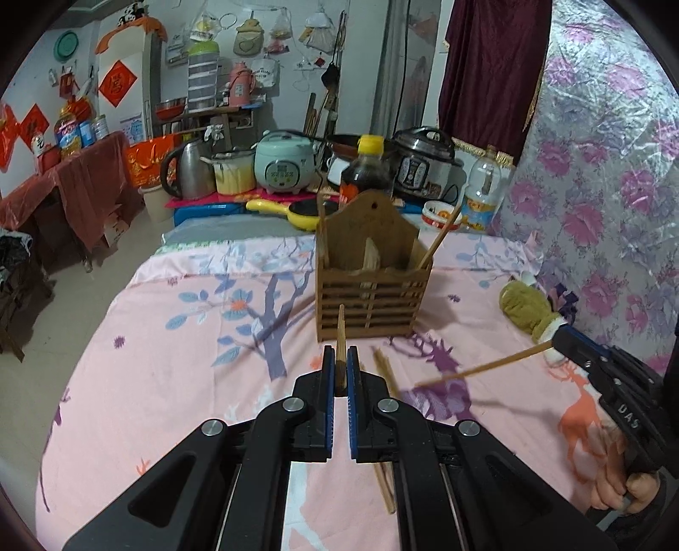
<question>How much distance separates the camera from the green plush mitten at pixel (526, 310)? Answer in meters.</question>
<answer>0.387 meters</answer>
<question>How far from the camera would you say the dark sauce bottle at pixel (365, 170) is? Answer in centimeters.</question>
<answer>31.8 centimeters</answer>
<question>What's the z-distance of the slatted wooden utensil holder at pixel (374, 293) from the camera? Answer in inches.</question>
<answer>12.9 inches</answer>
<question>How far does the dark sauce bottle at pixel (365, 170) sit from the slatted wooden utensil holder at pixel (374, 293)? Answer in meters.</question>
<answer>0.162 meters</answer>
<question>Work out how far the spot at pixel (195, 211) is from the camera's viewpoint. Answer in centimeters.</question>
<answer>78.5 centimeters</answer>
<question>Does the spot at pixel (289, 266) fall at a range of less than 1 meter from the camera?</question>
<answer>yes</answer>
